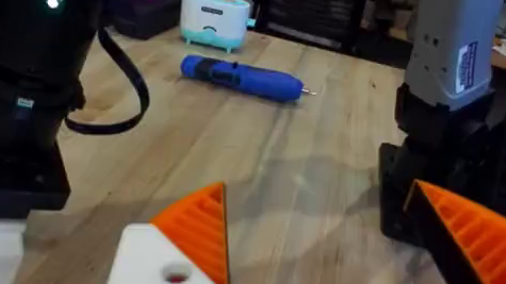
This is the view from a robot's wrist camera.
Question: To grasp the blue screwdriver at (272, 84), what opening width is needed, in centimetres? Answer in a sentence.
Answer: A grasp on the blue screwdriver at (272, 84) requires a jaw opening of about 4.4 centimetres.

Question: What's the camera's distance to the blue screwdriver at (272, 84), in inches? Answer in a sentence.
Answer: Looking through the camera, the blue screwdriver at (272, 84) is about 24.5 inches away.

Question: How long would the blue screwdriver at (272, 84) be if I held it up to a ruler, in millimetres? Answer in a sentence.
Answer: In the real world, the longest dimension of the blue screwdriver at (272, 84) is about 231 millimetres.

